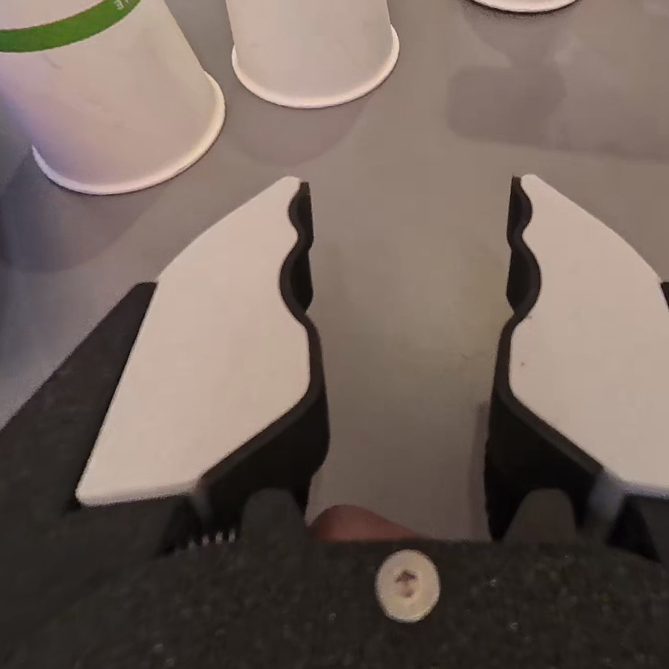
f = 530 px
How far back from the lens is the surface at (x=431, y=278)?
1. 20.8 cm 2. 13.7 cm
1
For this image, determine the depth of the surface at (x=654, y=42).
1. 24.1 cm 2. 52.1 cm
1
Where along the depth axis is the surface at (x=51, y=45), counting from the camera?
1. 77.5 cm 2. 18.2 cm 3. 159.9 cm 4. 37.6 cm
2
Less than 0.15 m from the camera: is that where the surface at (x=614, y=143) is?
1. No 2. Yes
1
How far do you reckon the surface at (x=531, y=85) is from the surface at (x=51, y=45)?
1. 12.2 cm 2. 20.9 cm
2
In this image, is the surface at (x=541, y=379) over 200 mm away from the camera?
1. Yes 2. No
2
